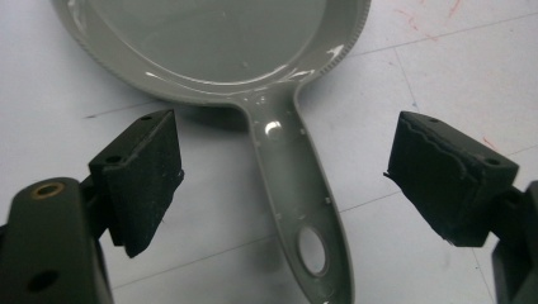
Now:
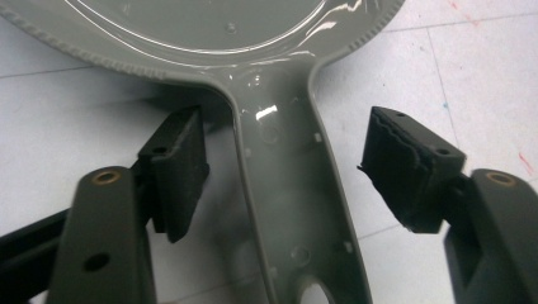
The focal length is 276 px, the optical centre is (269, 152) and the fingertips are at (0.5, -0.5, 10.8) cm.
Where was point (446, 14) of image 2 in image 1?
[408, 35]
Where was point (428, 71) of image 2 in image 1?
[397, 80]
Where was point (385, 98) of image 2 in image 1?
[363, 103]
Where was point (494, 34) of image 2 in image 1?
[451, 45]
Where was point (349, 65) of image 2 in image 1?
[332, 81]
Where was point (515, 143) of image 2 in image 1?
[479, 129]
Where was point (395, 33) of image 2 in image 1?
[367, 54]
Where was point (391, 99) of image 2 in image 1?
[368, 103]
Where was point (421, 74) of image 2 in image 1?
[392, 82]
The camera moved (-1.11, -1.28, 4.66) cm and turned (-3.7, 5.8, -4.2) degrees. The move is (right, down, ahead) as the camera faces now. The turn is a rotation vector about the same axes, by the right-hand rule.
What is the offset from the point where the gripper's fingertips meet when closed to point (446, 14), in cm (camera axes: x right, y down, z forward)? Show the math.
In image 1: (408, 35)
Lens distortion: small
With the camera's turn undone = (408, 35) rotated by (3.7, -5.8, 4.2) degrees = (386, 29)
Disparity in x = 386 − 446 = -60 px
Pixels from centre = 386 − 269 = 117 px
Depth = (focal length × move right − pixels from centre × move ahead) ÷ disparity = (276 × (-1.11) − 117 × 4.66) ÷ (-60) = (-306.36 − 545.22) ÷ (-60) = -851.58 ÷ (-60) = 14.2 cm
Right of the camera = (x − centre x) × depth ÷ focal length = (446 − 269) × 14.2 ÷ 276 = 9.1 cm
Down from the camera = (y − centre y) × depth ÷ focal length = (14 − 152) × 14.2 ÷ 276 = -7.1 cm
Offset = (right, down, depth) − fingertips = (9.1, -7.1, 14.2) − (0.5, -0.5, 10.8) = (8.6, -6.6, 3.4) cm
Between the fingers? no
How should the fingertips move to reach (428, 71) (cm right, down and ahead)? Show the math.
In image 1: (397, 80)
Lens distortion: small
With the camera's turn undone = (397, 80) rotated by (3.7, -5.8, 4.2) degrees = (372, 72)
Disparity in x = 372 − 428 = -56 px
Pixels from centre = 372 − 269 = 103 px
Depth = (focal length × move right − pixels from centre × move ahead) ÷ disparity = (276 × (-1.11) − 103 × 4.66) ÷ (-56) = (-306.36 − 479.98) ÷ (-56) = -786.34 ÷ (-56) = 14.0 cm
Right of the camera = (x − centre x) × depth ÷ focal length = (428 − 269) × 14.0 ÷ 276 = 8.1 cm
Down from the camera = (y − centre y) × depth ÷ focal length = (71 − 152) × 14.0 ÷ 276 = -4.1 cm
Offset = (right, down, depth) − fingertips = (8.1, -4.1, 14.0) − (0.5, -0.5, 10.8) = (7.6, -3.6, 3.2) cm
Between the fingers? no
